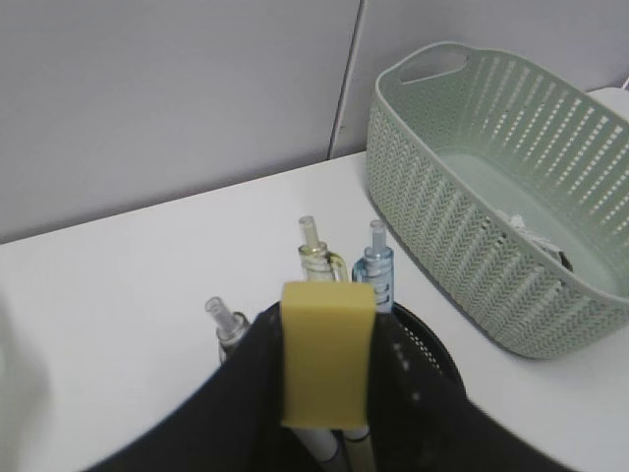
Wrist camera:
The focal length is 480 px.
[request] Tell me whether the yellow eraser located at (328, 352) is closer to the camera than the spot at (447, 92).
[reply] yep
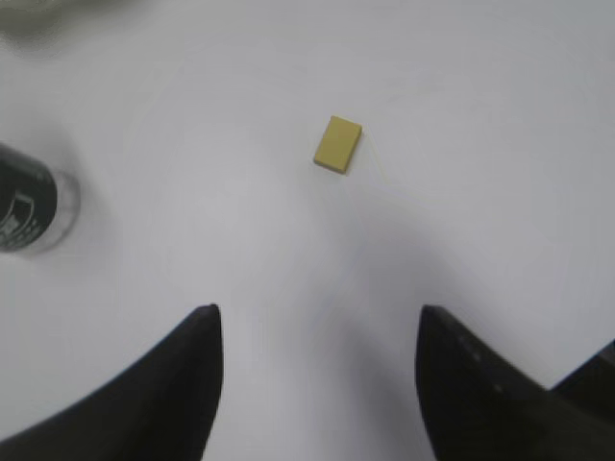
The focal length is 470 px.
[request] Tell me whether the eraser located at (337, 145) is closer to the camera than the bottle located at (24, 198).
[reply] nope
